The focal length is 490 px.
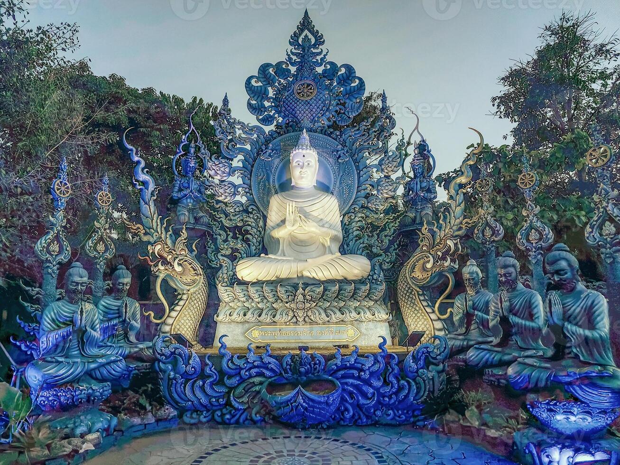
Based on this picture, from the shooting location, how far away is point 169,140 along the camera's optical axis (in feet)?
32.5

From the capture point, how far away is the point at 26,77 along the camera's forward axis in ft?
26.7

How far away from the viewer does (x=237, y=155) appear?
25.8 ft

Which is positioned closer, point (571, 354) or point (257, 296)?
point (571, 354)

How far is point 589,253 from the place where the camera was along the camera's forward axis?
589 centimetres

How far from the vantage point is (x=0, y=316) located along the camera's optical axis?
6.63 metres

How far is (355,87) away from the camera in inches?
310

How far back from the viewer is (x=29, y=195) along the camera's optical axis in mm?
7758

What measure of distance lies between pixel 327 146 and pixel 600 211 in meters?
4.07

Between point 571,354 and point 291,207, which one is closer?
point 571,354

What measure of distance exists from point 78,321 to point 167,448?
195 centimetres

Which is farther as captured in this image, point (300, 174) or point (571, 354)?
point (300, 174)

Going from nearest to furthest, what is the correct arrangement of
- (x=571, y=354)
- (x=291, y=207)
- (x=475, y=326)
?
(x=571, y=354) → (x=475, y=326) → (x=291, y=207)

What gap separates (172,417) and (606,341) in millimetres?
5318

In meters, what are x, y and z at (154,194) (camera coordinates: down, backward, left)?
(-0.57, -7.29, 2.31)

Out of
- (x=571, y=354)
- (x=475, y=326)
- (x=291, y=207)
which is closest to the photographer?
(x=571, y=354)

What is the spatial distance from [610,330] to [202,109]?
840 cm

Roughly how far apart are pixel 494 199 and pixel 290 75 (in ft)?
12.5

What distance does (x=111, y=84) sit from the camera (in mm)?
9633

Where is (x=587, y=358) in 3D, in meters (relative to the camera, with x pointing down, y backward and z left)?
(1.34, -5.20, -2.95)

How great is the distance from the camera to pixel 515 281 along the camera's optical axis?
607 centimetres

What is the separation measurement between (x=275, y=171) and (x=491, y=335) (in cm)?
415

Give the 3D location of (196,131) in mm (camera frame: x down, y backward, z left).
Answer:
(-1634, -7930, 1837)
